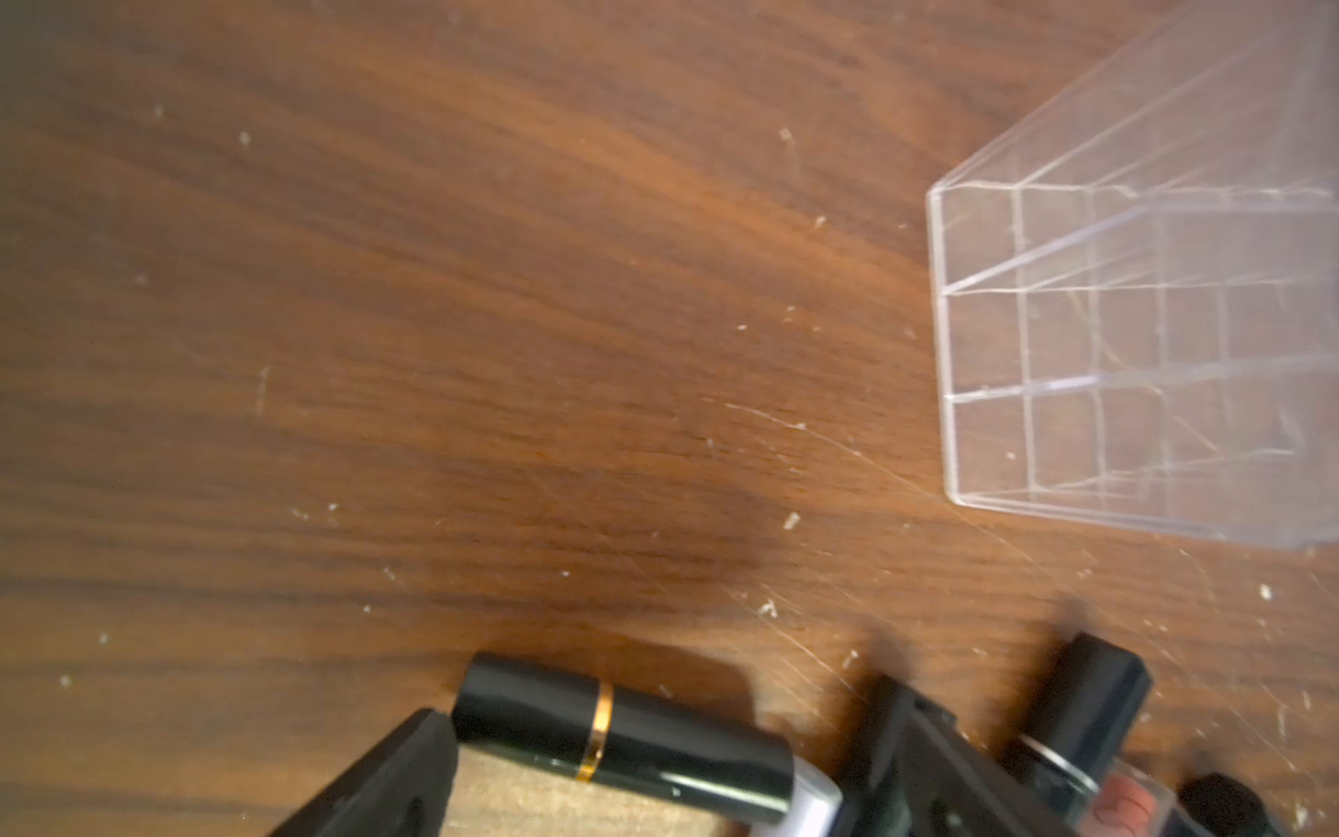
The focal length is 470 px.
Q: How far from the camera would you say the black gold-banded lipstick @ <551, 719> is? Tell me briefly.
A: Looks like 10.3 cm.
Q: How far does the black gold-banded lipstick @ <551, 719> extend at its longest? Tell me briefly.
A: 8.1 cm or so.
